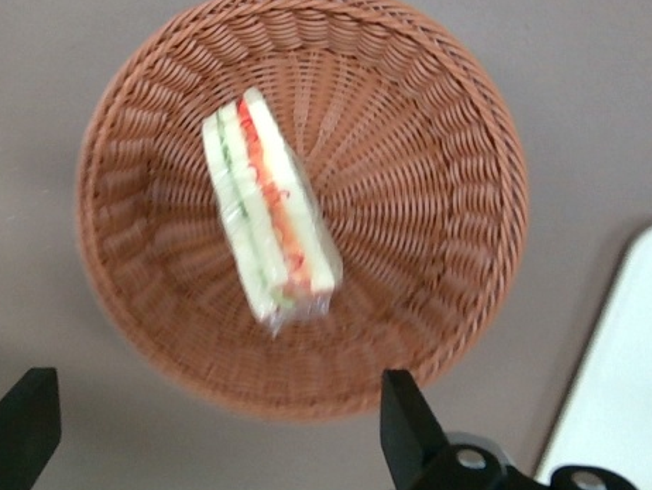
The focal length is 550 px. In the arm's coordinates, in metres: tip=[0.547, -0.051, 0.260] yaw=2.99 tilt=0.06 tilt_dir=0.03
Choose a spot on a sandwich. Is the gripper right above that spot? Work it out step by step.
Sandwich: at (268, 211)
Spot straight below the gripper: (256, 254)
Offset right in the picture ≈ 0.006 m
Offset up in the picture ≈ 0.020 m
Picture right, in the arm's axes = (cos(yaw), sin(yaw)) = (cos(2.99), sin(2.99)) = (-0.989, 0.151)
Picture up, in the arm's axes = (-sin(yaw), cos(yaw)) = (-0.151, -0.989)
Move = offset right · picture right + offset up · picture up = 0.006 · (-0.989, 0.151) + 0.020 · (-0.151, -0.989) = (-0.009, -0.019) m
Goal = tip + move = (0.547, -0.051) + (-0.009, -0.019) = (0.538, -0.070) m
Length of the move = √((-0.009)² + (-0.019)²) = 0.021 m
Lined up (within 0.02 m)? 0.021 ≥ 0.02, so no
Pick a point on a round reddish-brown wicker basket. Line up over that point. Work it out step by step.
Round reddish-brown wicker basket: at (429, 168)
Spot straight below the gripper: (256, 254)
Offset right in the picture ≈ 0.115 m
Offset up in the picture ≈ 0.035 m
Picture right, in the arm's axes = (cos(yaw), sin(yaw)) = (cos(2.99), sin(2.99)) = (-0.989, 0.151)
Picture up, in the arm's axes = (-sin(yaw), cos(yaw)) = (-0.151, -0.989)
Move = offset right · picture right + offset up · picture up = 0.115 · (-0.989, 0.151) + 0.035 · (-0.151, -0.989) = (-0.119, -0.017) m
Goal = tip + move = (0.547, -0.051) + (-0.119, -0.017) = (0.428, -0.068) m
Length of the move = √((-0.119)² + (-0.017)²) = 0.120 m
Lined up before moving (within 0.02 m)? 0.120 ≥ 0.02, so no
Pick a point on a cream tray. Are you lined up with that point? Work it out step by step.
Cream tray: at (645, 401)
Spot straight below the gripper: (256, 254)
Offset right in the picture ≈ 0.293 m
Offset up in the picture ≈ -0.149 m
Picture right, in the arm's axes = (cos(yaw), sin(yaw)) = (cos(2.99), sin(2.99)) = (-0.989, 0.151)
Picture up, in the arm's axes = (-sin(yaw), cos(yaw)) = (-0.151, -0.989)
Move = offset right · picture right + offset up · picture up = 0.293 · (-0.989, 0.151) + (-0.149) · (-0.151, -0.989) = (-0.267, 0.192) m
Goal = tip + move = (0.547, -0.051) + (-0.267, 0.192) = (0.280, 0.141) m
Length of the move = √((-0.267)² + 0.192²) = 0.329 m
Lined up (within 0.02 m)? 0.329 ≥ 0.02, so no
